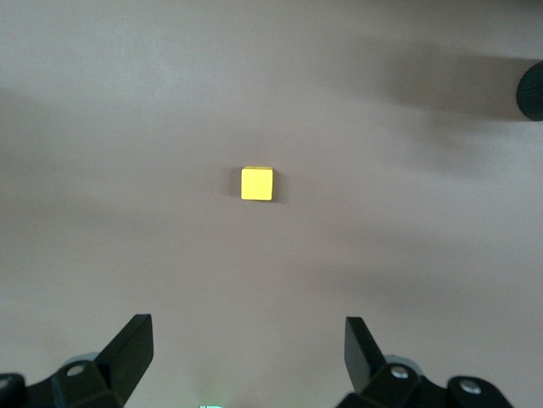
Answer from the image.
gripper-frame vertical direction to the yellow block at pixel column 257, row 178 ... Up.
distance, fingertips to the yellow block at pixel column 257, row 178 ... 14.9in.
